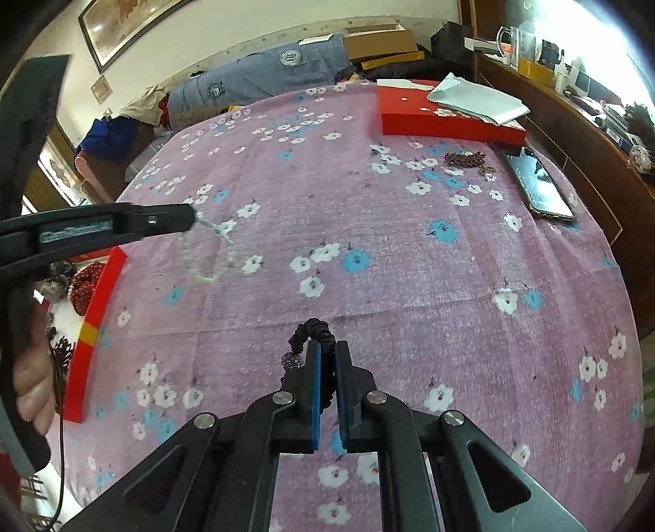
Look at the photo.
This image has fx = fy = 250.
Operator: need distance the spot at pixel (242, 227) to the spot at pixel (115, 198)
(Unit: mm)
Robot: It's about 1843 mm.
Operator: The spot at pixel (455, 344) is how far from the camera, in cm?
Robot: Estimated at 15.8 cm.
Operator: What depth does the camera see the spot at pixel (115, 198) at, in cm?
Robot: About 128.8 cm from the camera.
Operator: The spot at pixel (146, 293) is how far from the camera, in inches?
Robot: I'd estimate 9.6 in.
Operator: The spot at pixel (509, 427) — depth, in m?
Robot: 0.116 m or so.
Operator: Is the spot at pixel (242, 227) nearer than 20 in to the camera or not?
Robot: yes
